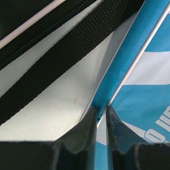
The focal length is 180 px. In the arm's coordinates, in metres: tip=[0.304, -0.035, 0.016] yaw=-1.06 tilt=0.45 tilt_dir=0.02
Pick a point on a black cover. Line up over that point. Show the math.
Black cover: pixel (0, 8)
Where the gripper would land: (101, 110)
Error right in the picture: about -0.055 m
Error up in the picture: about 0.079 m
Picture right, in the arm's axes = (cos(yaw), sin(yaw)) = (cos(-1.06), sin(-1.06)) = (0.489, -0.872)
Picture up, in the arm's axes = (-sin(yaw), cos(yaw)) = (0.872, 0.489)
Move = error right * picture right + error up * picture up = -0.055 * (0.489, -0.872) + 0.079 * (0.872, 0.489) = (0.042, 0.087) m
Target = tip + move = (0.304, -0.035) + (0.042, 0.087) = (0.346, 0.052) m
Length of the move = sqrt(0.042^2 + 0.087^2) = 0.097 m
Already lined up (within 0.02 m)? 0.097 >= 0.02, so no
